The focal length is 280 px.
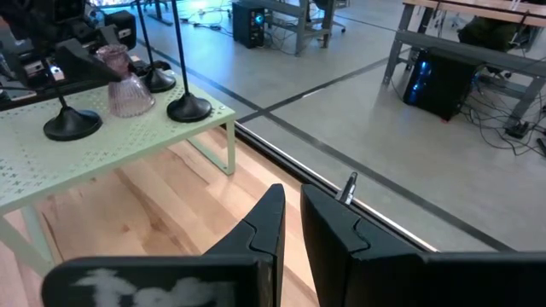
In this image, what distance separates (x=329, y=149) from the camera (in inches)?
78.12

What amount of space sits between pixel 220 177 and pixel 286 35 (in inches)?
139.46

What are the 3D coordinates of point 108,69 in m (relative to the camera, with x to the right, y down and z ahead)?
(-0.225, -0.115, 0.381)

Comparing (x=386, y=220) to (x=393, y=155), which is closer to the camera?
(x=386, y=220)

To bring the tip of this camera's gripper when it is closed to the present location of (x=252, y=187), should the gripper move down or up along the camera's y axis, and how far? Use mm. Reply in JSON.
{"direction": "down", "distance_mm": 44}

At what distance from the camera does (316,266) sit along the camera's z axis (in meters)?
0.085

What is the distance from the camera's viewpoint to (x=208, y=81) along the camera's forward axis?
2779 millimetres

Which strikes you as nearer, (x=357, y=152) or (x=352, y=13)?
(x=357, y=152)

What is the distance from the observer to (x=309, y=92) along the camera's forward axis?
268.8 centimetres

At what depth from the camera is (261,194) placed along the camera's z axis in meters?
0.490

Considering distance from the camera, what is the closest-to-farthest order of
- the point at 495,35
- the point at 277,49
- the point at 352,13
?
1. the point at 495,35
2. the point at 277,49
3. the point at 352,13

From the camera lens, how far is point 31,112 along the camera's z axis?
406 mm

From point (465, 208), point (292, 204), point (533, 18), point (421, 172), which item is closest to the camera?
point (292, 204)

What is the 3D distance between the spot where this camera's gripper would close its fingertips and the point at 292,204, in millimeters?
375

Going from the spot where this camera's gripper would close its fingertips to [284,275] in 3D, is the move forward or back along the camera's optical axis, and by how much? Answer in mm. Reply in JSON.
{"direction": "forward", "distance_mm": 268}

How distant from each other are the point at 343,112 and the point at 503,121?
1.454 m

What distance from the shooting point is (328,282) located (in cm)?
7.5

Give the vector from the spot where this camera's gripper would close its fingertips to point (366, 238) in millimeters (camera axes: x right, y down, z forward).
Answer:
(12, 2, -45)

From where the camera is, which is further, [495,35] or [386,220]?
[495,35]

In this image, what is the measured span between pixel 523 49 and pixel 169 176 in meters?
3.352

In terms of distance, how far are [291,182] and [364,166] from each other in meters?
1.468

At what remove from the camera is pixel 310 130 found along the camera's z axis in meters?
2.171

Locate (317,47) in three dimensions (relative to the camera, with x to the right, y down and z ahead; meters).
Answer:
(0.623, -1.402, 3.688)

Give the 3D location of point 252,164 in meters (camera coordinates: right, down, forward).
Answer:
(-0.038, 0.023, 0.552)

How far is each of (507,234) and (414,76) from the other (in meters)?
1.489

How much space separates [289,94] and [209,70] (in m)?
0.975

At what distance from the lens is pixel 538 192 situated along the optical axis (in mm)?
1758
